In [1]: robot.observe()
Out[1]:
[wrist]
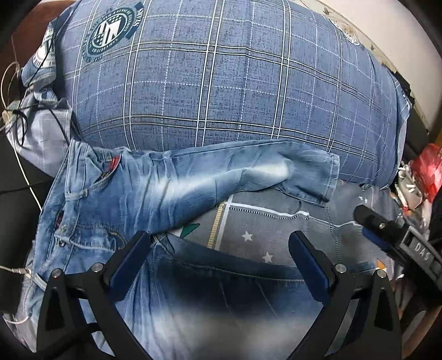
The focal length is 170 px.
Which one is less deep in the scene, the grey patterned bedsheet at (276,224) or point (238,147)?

The grey patterned bedsheet at (276,224)

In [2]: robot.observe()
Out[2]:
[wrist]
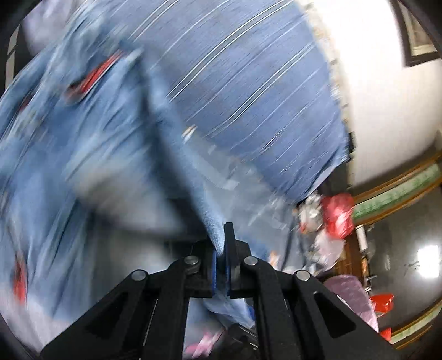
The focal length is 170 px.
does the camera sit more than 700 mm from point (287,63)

No

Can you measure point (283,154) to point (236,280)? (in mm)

Roughly 534 mm

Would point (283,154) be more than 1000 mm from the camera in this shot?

No

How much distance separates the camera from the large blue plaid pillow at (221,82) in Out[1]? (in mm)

Roughly 278 mm

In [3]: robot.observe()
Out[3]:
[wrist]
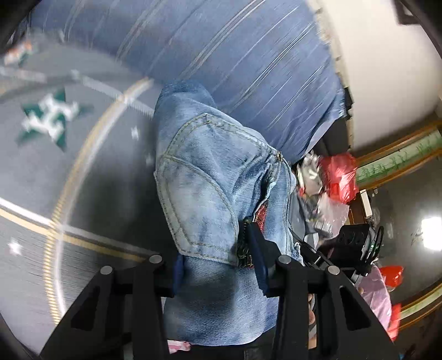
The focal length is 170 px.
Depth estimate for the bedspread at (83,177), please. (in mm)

Roughly 143 mm

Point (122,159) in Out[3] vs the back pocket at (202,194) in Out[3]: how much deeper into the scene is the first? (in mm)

Roughly 89 mm

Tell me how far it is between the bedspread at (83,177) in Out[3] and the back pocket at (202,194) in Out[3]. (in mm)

Roughly 145 mm

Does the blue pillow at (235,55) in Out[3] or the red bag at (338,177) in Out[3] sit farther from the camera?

The red bag

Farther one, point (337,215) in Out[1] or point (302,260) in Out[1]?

Point (337,215) in Out[1]

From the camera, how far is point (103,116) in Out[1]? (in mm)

Roughly 278 mm

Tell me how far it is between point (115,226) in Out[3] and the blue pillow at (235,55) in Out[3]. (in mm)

Roughly 400 mm

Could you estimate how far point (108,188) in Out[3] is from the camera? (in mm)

Roughly 165 mm

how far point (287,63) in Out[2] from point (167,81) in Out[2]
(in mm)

Roughly 291 mm

